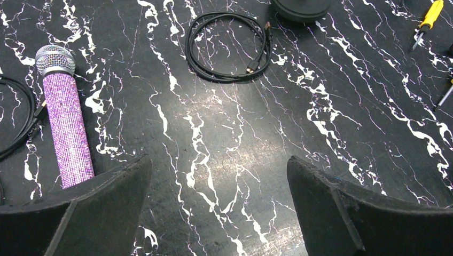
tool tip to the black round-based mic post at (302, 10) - 0.382 m.
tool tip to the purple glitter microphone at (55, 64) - 0.320 m.
